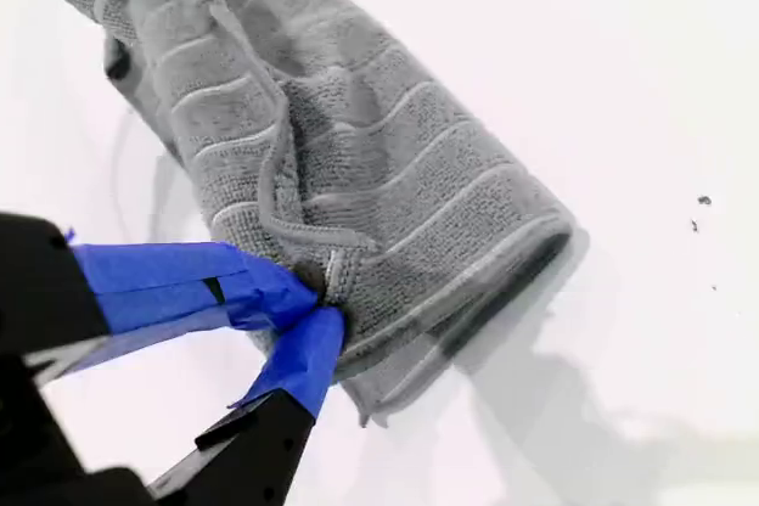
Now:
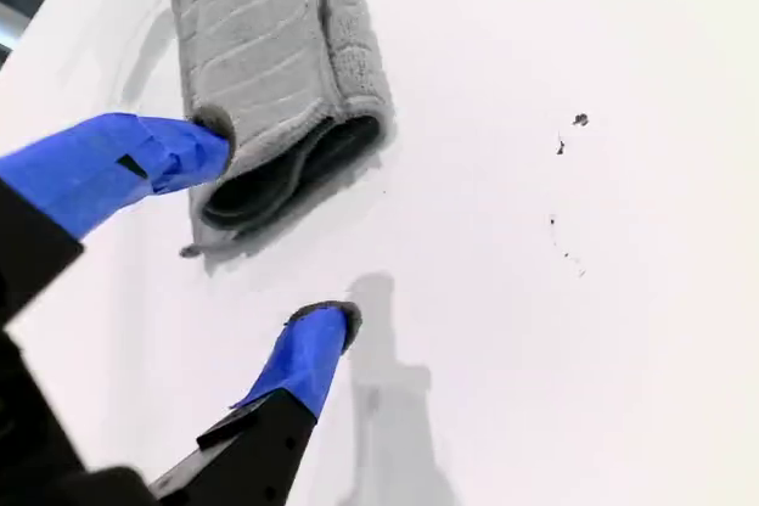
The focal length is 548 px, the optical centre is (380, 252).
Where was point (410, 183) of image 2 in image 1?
[595, 331]
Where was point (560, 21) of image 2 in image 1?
[686, 186]
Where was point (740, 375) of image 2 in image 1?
out of view
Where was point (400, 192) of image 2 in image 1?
[588, 340]
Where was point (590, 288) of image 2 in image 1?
out of view
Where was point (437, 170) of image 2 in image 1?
[617, 318]
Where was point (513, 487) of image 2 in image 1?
out of view
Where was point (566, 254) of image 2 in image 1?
out of view
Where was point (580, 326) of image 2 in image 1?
out of view
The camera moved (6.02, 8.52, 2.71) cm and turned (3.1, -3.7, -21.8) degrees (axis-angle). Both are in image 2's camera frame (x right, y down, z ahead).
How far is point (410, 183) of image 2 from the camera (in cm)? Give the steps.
Match in image 1: (595, 331)
Lens distortion: small
Without the rotation = (595, 331) rotated by (-3.1, 3.7, 21.8) degrees = (587, 448)
Disparity in y = 448 - 183 = 265 px
Pixels from centre = 448 - 252 = 196 px
Depth = (focal length · move down - pixels from centre · move ahead) / disparity = (548 · 8.52 - 196 · 2.71) / 265 = (4668.96 - 531.16) / 265 = 4137.8 / 265 = 15.6 cm
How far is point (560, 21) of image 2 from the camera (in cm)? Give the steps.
Match in image 1: (686, 186)
Lens distortion: small
Without the rotation = (686, 186) rotated by (-3.1, 3.7, 21.8) degrees = (731, 343)
Disparity in y = 343 - 21 = 322 px
Pixels from centre = 343 - 252 = 91 px
Depth = (focal length · move down - pixels from centre · move ahead) / disparity = (548 · 8.52 - 91 · 2.71) / 322 = (4668.96 - 246.61) / 322 = 4422.35 / 322 = 13.7 cm
